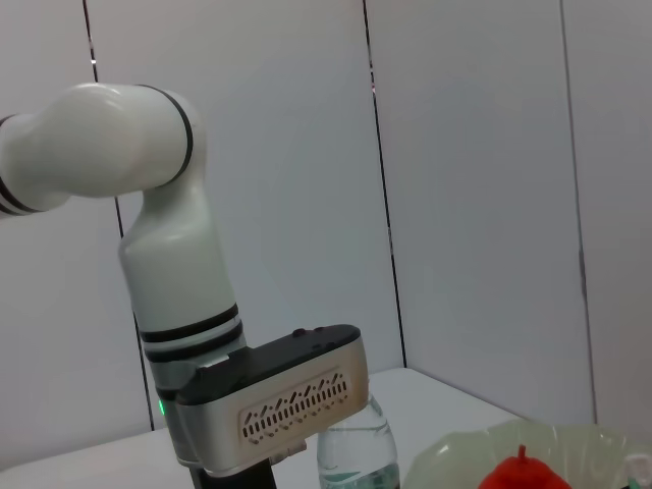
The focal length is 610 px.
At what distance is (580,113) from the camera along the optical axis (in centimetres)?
59.9

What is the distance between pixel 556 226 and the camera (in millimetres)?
650

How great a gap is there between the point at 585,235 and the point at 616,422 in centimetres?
18.7

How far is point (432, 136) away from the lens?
84.0cm

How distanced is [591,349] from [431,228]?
303 millimetres

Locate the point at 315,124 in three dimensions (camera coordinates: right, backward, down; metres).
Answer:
(-0.027, -0.937, -0.184)

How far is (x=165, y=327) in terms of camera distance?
348mm

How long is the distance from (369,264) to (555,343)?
363 millimetres

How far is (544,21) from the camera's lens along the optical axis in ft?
2.048

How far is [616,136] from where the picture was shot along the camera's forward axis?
0.564m

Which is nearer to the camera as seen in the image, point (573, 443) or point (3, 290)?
point (573, 443)

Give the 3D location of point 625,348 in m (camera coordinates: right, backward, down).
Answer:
(0.278, -0.593, 0.098)

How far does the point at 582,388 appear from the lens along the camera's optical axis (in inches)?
25.69

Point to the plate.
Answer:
(464, 453)

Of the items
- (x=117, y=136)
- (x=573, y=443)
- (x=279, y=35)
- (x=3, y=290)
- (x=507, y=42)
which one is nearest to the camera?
(x=117, y=136)

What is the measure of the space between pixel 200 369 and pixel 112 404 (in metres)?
0.575

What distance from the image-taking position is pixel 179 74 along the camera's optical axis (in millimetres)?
864

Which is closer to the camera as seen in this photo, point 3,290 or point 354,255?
point 3,290

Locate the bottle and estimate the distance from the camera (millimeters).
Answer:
(357, 459), 444 millimeters
